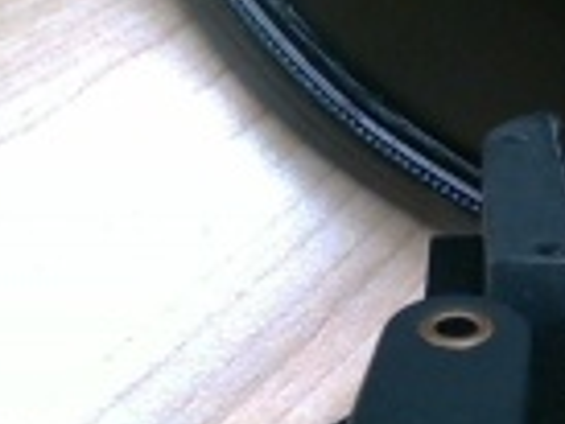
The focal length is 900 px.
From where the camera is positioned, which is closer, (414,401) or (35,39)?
(414,401)

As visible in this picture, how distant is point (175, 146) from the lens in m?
0.136

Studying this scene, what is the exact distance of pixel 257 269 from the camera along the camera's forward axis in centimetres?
13.1

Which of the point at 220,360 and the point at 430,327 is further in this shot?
the point at 220,360

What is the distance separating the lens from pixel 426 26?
11.0 cm

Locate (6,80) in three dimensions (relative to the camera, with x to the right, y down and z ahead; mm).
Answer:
(-38, -19, 136)

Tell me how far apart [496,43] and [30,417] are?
75 mm

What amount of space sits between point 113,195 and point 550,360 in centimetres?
7.4

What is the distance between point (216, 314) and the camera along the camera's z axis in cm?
12.9

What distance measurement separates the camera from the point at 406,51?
116mm

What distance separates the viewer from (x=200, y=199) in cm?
13.4

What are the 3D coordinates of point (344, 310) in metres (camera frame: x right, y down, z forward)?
(0.009, 0.014, 0.130)

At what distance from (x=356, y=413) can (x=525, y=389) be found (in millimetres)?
12

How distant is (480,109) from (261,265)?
0.043 m

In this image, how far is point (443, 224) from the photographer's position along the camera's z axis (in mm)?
130

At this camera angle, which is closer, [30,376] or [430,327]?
[430,327]

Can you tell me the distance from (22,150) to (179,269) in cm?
2.7

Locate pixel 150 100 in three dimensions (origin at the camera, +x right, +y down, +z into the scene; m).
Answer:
(-0.019, -0.017, 0.138)

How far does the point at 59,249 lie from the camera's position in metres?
0.130

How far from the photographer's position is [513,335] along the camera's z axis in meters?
0.070
